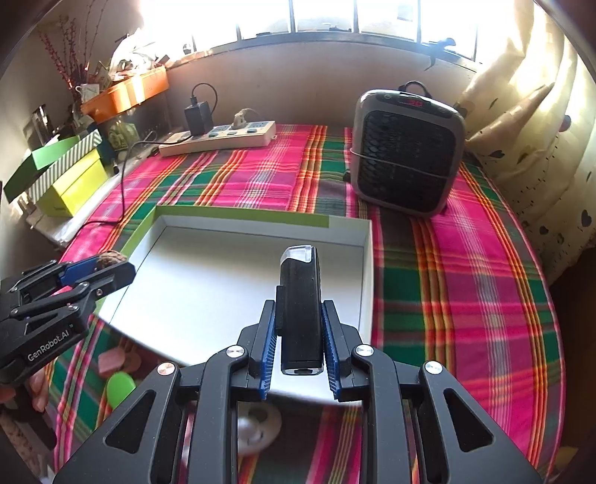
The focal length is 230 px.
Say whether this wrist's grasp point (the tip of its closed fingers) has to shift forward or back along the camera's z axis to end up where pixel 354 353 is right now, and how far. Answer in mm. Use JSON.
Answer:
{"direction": "back", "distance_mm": 55}

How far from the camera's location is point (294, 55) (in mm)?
377

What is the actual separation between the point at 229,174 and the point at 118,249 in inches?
7.76

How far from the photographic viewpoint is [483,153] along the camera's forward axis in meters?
0.32

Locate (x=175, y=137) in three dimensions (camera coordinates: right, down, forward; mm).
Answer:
(-274, -256, 424)

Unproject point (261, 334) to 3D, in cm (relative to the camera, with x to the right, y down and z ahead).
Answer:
(-1.4, 3.4, 8.7)

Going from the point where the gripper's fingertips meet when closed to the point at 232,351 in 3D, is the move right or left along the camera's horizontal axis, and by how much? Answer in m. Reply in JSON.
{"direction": "left", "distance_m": 0.024}

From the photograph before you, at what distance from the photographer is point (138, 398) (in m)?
0.05

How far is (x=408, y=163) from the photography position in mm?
196

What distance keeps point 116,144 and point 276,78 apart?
1.548ft

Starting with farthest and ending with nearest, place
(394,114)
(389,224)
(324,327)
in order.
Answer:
(389,224)
(394,114)
(324,327)

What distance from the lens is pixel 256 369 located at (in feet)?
0.23

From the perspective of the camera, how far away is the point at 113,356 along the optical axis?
131 mm

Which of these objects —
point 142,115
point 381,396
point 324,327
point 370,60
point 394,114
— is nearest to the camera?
point 381,396

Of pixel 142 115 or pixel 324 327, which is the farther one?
pixel 142 115

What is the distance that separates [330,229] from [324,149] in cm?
21.4

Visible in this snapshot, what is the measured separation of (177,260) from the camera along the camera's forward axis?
0.22 metres

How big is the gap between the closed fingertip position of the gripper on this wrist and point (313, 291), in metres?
0.03

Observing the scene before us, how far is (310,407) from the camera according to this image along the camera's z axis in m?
0.13

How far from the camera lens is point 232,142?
1.240 feet

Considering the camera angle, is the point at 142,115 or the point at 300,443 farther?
the point at 142,115

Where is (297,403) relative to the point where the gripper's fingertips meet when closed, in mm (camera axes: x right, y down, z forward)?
(-1, 71, 6)

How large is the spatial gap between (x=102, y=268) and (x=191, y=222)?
12.1 centimetres

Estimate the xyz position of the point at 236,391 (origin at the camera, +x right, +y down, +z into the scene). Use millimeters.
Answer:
(-20, 47, 64)

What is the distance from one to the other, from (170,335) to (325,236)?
169 mm

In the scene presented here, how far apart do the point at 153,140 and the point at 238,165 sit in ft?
1.27
